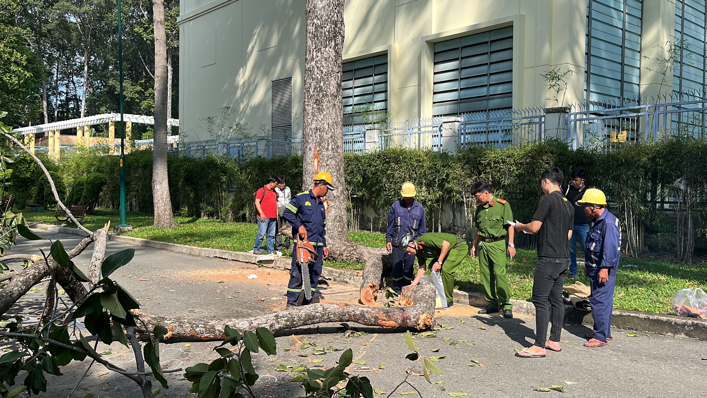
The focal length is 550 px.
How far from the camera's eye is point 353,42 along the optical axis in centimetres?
2050

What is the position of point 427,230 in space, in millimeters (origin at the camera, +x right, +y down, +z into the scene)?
(1949, 842, 14559)

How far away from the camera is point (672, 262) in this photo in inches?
422

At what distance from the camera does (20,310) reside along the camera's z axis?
24.1 ft

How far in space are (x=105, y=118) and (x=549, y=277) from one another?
39125 mm

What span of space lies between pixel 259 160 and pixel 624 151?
1193cm

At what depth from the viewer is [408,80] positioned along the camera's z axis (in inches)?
738

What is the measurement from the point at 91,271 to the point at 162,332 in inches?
94.2

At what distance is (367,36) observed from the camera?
19979 millimetres

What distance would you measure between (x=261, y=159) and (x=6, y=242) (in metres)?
12.9

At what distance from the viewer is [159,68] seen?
1828cm

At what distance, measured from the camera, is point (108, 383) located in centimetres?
490

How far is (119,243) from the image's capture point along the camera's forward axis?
16.3 m

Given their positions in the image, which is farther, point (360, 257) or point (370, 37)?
point (370, 37)

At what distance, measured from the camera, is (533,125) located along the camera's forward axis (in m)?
13.1

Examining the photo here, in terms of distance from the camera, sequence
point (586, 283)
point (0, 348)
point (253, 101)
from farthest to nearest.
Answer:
point (253, 101) → point (586, 283) → point (0, 348)

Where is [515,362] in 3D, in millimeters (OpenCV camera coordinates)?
(1652, 1663, 5622)

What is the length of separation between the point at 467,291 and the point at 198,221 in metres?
14.4

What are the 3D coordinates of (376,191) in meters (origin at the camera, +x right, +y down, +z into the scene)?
(0.65, -0.21, 15.42)

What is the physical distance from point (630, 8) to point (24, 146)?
730 inches

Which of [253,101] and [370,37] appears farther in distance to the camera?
[253,101]

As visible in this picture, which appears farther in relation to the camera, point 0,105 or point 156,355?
point 0,105

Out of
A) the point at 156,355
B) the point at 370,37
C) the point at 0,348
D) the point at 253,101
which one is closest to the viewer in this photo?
the point at 156,355
